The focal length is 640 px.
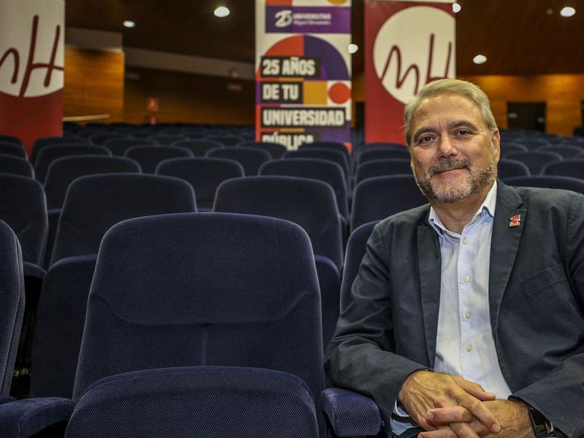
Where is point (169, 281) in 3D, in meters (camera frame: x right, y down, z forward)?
(-0.30, 0.16, 1.63)

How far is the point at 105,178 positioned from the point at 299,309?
66.6 inches

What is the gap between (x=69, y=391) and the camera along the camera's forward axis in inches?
79.6

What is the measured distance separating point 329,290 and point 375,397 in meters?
0.72

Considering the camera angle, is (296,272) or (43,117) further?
(43,117)

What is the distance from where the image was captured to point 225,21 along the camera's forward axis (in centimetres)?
1424

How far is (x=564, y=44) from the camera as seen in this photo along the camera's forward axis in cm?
1553

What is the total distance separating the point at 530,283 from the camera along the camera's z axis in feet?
4.82

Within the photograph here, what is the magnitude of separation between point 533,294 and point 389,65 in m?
6.50

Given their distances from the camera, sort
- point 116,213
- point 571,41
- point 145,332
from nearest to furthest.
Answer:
point 145,332 → point 116,213 → point 571,41

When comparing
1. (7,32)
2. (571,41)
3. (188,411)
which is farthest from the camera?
(571,41)

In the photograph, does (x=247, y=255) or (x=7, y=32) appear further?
(x=7, y=32)

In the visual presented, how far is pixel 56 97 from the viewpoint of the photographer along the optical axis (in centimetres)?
780

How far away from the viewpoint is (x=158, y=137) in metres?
8.39

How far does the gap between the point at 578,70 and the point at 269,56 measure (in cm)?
1407

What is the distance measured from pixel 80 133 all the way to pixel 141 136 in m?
1.08

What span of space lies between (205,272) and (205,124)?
17.4m

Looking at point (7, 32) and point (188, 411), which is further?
point (7, 32)

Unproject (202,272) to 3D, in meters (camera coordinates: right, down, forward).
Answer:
(-0.22, 0.14, 1.64)

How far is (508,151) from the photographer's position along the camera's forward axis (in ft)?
20.4

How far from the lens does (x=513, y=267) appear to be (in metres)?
1.50

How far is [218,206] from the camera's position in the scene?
10.0 feet

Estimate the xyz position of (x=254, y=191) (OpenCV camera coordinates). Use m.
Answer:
(-0.18, -0.13, 3.10)
